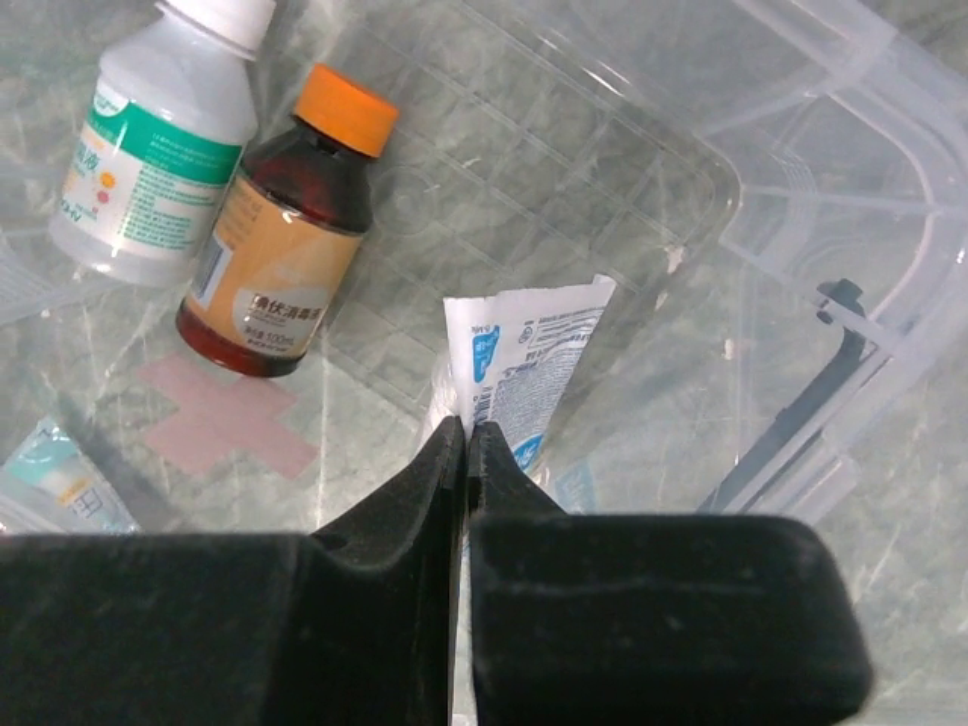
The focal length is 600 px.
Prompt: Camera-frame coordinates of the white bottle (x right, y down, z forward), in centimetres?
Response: (-9.7, -6.9, 17.6)

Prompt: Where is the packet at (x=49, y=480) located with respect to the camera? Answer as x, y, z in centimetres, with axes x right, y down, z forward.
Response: (-19.6, 5.3, 25.8)

